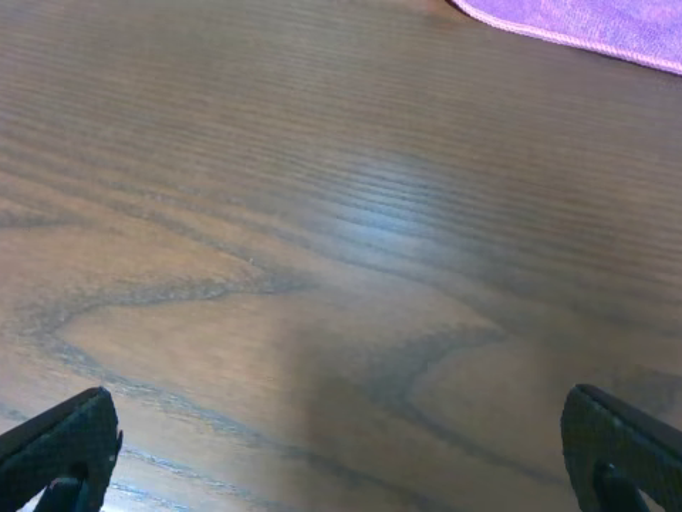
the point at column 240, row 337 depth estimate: 7 in
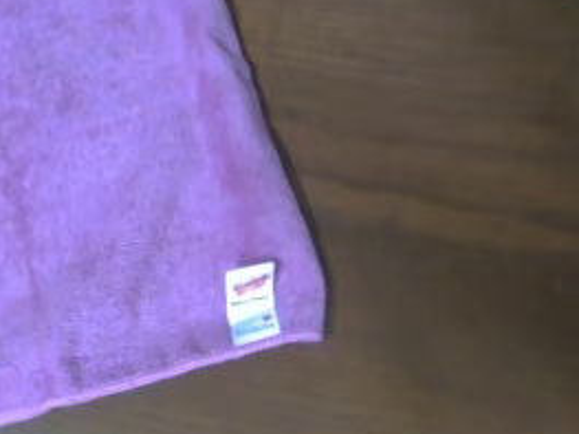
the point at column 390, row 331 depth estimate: 13 in
